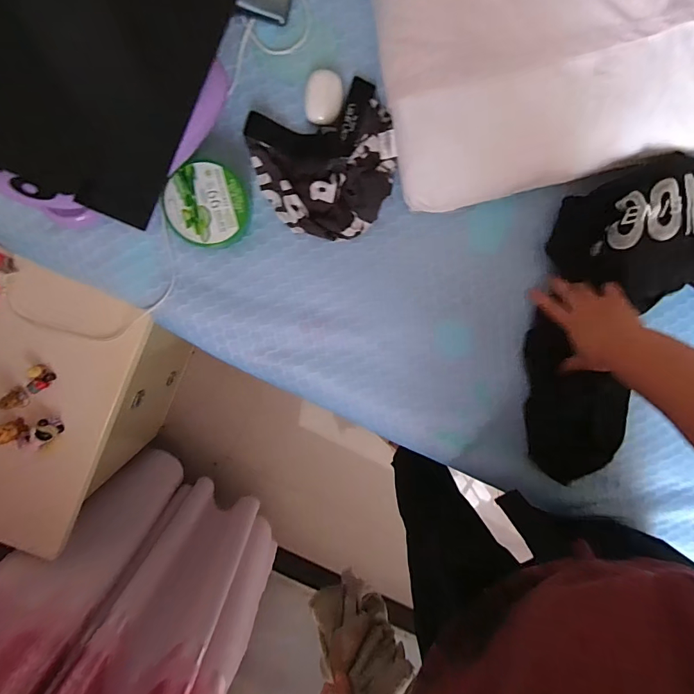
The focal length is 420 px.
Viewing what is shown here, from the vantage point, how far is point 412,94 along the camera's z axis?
47.8cm

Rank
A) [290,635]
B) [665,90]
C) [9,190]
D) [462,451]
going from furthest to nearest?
[290,635], [462,451], [665,90], [9,190]

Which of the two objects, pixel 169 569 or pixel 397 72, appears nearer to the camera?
pixel 397 72

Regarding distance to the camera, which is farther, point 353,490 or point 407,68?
point 353,490

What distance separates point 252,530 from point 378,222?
752 millimetres

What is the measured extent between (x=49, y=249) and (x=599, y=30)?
0.68 m

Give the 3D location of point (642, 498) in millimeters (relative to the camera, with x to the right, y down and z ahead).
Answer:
(438, 225, 627)

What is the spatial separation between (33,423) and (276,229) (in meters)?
0.44

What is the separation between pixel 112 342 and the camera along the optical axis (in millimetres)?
585

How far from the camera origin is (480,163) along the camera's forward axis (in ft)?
1.64

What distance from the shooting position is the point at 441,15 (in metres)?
0.45

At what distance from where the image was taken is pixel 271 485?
1237mm

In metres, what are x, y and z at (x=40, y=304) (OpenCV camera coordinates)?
(-0.419, -0.057, 0.577)

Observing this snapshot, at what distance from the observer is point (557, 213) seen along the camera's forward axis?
55.1cm

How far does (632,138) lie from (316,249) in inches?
15.21

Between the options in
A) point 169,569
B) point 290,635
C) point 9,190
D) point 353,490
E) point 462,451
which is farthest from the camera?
point 353,490

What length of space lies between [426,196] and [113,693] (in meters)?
0.77

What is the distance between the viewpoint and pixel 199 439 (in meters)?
1.10

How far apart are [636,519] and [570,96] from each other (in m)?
0.59

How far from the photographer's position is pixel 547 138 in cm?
47.9

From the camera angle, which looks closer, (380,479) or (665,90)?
(665,90)

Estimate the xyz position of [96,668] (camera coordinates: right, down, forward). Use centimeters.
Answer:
(-32.8, 42.1, 55.4)

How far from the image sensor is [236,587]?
80.7cm
